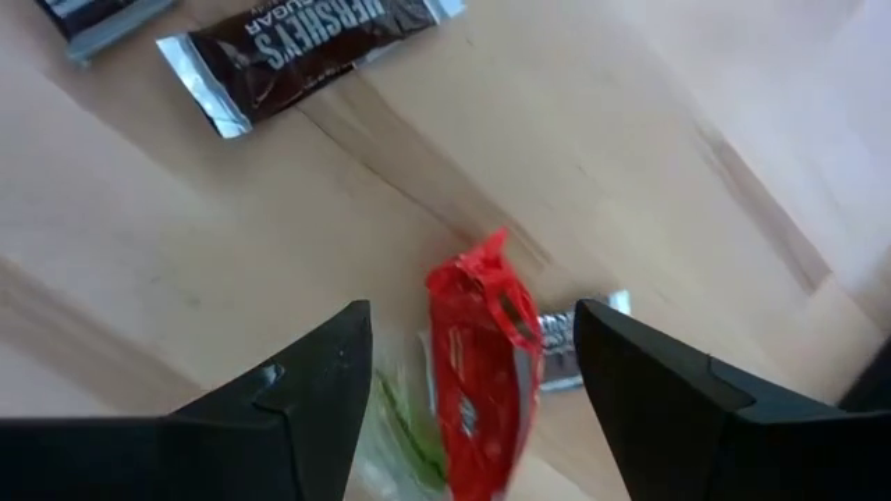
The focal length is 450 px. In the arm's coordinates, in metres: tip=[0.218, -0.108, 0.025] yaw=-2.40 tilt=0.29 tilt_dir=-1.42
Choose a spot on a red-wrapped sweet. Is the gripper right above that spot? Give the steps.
Red-wrapped sweet: at (479, 376)
Where the gripper would land: (470, 306)
Error right in the image ≈ 0.004 m
Error up in the image ≈ -0.021 m
Image right, in the arm's axes = (cos(yaw), sin(yaw)) = (cos(-2.40), sin(-2.40)) = (-0.737, -0.675)
Image up, in the arm's axes = (-sin(yaw), cos(yaw)) = (0.675, -0.737)
Move = error right · image right + error up · image up = 0.004 · (-0.737, -0.675) + (-0.021) · (0.675, -0.737) = (-0.017, 0.013) m
Target = tip + move = (0.218, -0.108) + (-0.017, 0.013) = (0.201, -0.095) m
Length of the move = √((-0.017)² + 0.013²) = 0.021 m
Lined up (within 0.02 m)? 0.021 ≥ 0.02, so no
